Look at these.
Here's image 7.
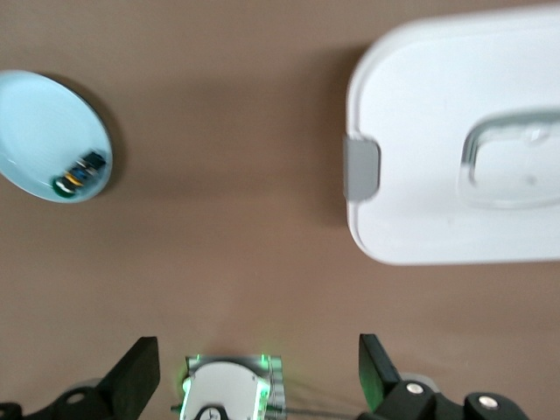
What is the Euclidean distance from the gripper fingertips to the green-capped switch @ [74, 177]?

43cm.

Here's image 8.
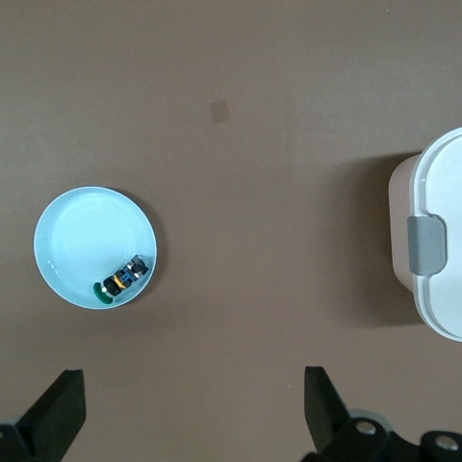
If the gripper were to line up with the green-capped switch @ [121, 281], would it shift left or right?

Left.

